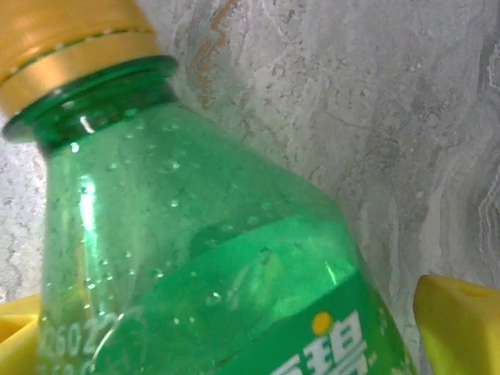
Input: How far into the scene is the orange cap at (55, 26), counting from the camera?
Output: 5.6 centimetres
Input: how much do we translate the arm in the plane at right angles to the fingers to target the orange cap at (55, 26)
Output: Left: 3.5 centimetres / up: 6.8 centimetres
